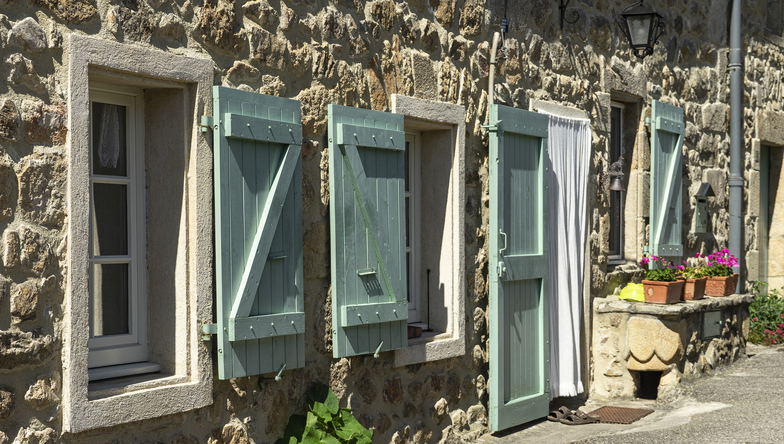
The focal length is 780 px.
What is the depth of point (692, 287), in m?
6.777
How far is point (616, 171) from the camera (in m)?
6.527
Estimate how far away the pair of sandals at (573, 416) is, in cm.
570.3
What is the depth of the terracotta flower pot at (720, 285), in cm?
723.8
